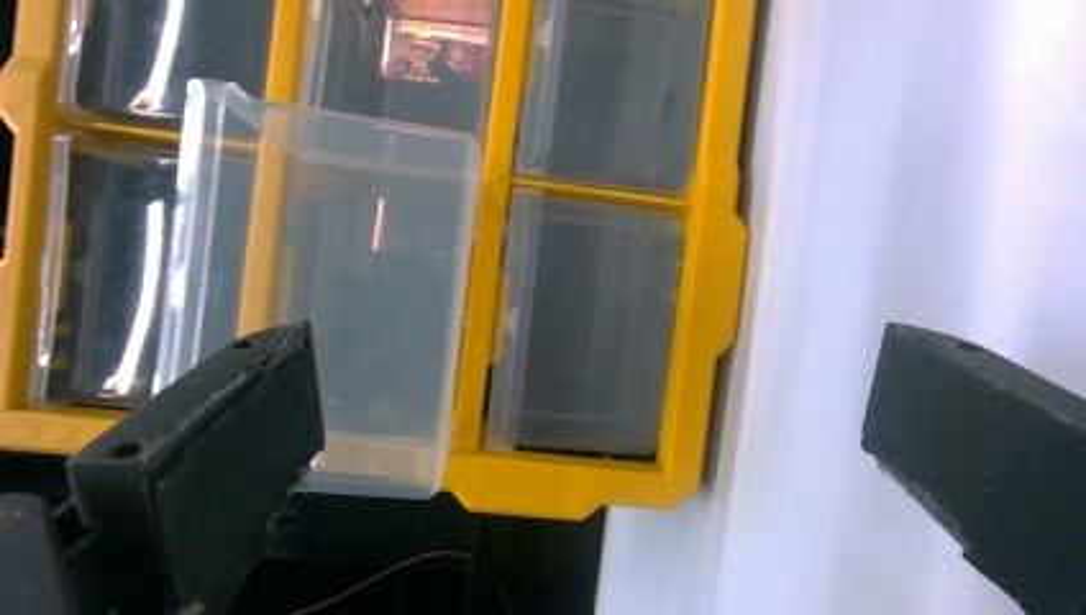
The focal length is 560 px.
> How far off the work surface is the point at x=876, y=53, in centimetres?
0.0 centimetres.
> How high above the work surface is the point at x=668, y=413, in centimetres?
2.5 centimetres.
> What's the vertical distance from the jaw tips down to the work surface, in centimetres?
8.8 centimetres.
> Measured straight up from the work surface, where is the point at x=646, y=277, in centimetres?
4.1 centimetres.
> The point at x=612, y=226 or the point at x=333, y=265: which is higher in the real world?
The point at x=333, y=265.
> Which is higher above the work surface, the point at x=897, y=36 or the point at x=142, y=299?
The point at x=142, y=299.
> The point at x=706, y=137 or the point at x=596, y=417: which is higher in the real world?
The point at x=596, y=417.
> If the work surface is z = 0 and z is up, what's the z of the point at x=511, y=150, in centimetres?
11.0 centimetres.
